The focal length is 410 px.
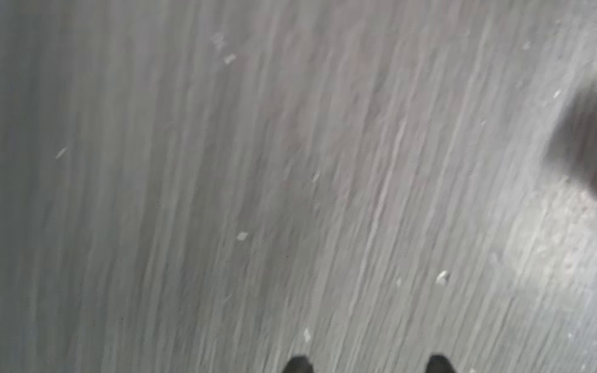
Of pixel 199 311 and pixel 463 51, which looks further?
pixel 199 311

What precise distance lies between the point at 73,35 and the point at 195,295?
89mm

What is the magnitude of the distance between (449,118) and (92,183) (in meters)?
0.120

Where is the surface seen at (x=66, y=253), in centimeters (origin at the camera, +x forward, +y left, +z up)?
(16.1, 7.9, -2.1)

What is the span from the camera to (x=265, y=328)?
0.159 meters

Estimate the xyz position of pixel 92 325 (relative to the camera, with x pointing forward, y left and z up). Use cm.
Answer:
(17.0, 7.3, -4.7)

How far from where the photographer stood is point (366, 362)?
157 millimetres

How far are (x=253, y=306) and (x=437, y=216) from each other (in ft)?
0.241

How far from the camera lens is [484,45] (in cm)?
11.3

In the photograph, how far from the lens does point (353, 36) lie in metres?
0.120

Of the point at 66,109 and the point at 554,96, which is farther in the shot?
the point at 66,109

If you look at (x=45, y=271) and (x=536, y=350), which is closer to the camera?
(x=536, y=350)

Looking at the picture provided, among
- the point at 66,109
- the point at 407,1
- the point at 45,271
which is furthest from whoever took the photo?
the point at 45,271

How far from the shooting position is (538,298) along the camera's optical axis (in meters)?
0.138

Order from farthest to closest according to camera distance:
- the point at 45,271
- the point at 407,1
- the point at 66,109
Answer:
the point at 45,271, the point at 66,109, the point at 407,1

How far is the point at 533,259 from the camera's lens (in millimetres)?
133

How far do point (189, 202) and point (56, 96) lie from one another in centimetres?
5.1

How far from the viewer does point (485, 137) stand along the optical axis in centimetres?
12.2

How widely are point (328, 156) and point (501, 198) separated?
2.34 inches

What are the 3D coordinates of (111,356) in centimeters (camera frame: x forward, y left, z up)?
(17.4, 6.8, -5.9)

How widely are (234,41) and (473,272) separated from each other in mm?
107

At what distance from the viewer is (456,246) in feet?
0.447

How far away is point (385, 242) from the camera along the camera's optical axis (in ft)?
0.460
